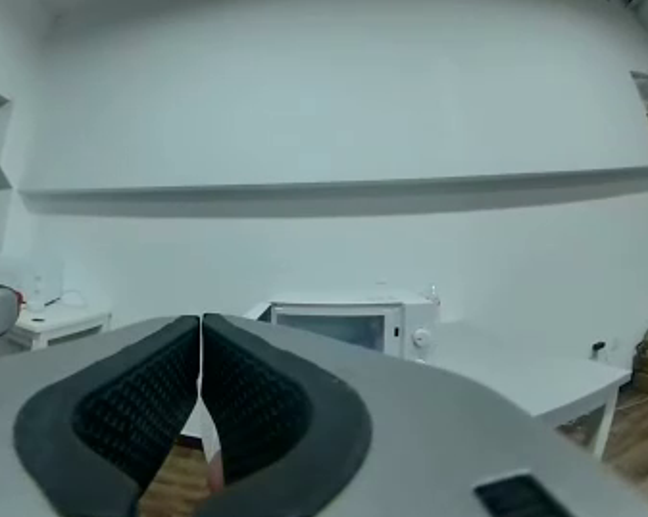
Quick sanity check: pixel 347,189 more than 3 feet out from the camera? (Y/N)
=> Y
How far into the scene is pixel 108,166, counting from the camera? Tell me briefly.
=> 4.2 feet, roughly.
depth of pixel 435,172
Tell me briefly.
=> Around 4.9 feet.
